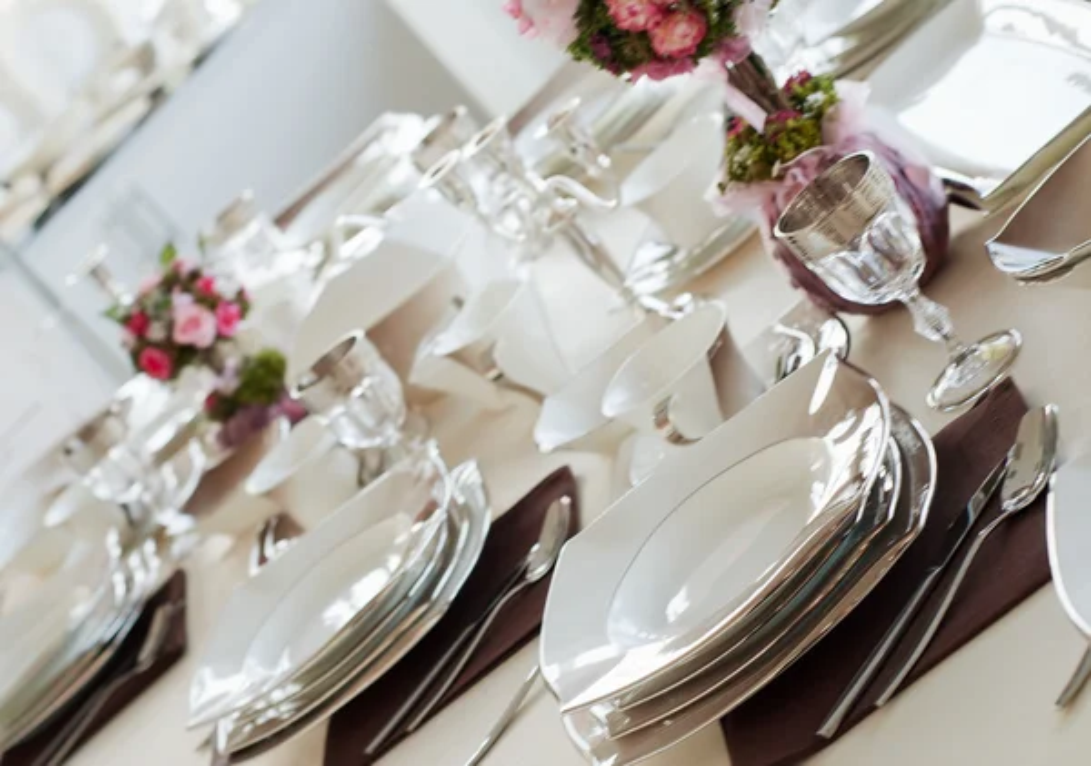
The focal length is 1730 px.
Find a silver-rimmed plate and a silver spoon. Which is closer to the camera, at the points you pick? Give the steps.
Silver-rimmed plate: at (711, 572), depth ≈ 98.6 cm
Silver spoon: at (1013, 499), depth ≈ 89.0 cm
Depths: 89.0 < 98.6
Answer: silver spoon
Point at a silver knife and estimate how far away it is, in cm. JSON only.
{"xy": [917, 599], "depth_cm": 88.8}
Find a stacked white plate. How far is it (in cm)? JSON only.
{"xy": [339, 606], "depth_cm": 127.9}
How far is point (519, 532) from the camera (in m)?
1.23
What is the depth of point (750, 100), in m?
1.11
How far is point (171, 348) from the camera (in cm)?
183.7
